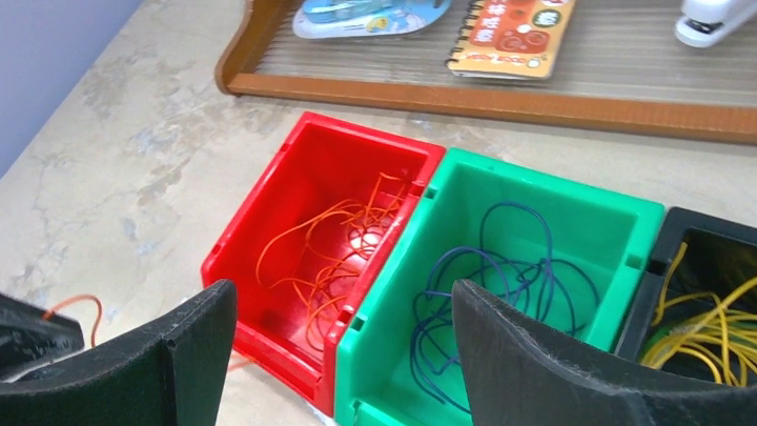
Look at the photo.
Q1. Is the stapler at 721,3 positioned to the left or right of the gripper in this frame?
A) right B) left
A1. A) right

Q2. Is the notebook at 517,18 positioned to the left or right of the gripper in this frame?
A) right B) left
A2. A) right

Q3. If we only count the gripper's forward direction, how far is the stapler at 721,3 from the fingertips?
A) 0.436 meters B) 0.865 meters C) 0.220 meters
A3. C) 0.220 meters

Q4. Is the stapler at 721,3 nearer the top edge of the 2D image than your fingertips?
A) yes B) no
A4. A) yes

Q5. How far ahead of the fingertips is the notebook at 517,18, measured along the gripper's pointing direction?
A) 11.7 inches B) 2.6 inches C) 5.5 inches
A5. A) 11.7 inches

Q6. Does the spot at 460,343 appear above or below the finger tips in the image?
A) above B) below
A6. B) below

